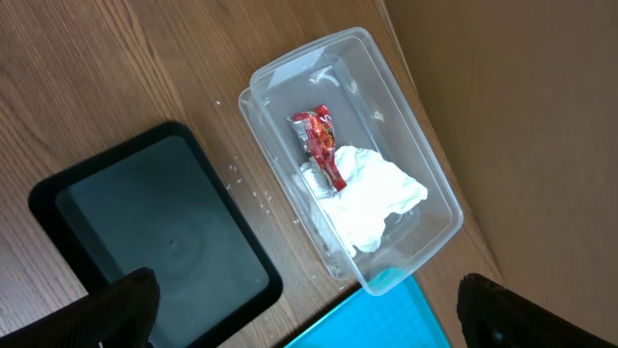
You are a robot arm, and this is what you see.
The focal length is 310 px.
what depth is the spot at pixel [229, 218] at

44 cm.

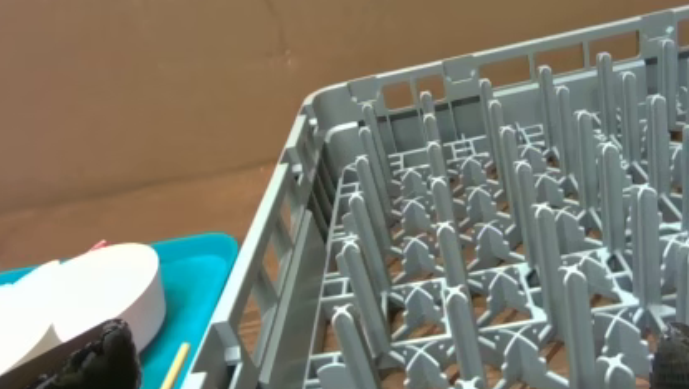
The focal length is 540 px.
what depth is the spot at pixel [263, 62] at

61 cm.

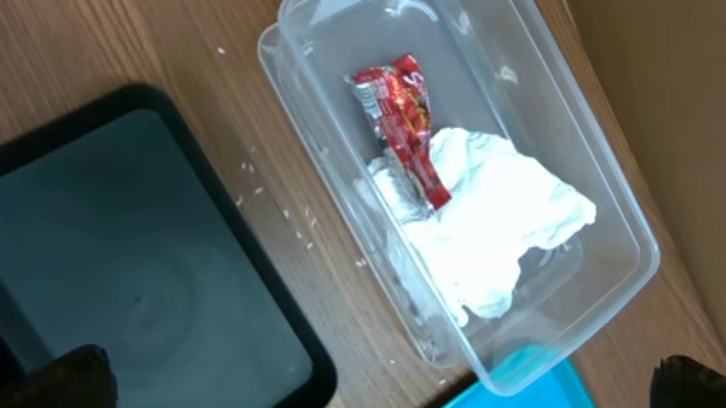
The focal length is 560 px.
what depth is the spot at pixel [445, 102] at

50 cm.

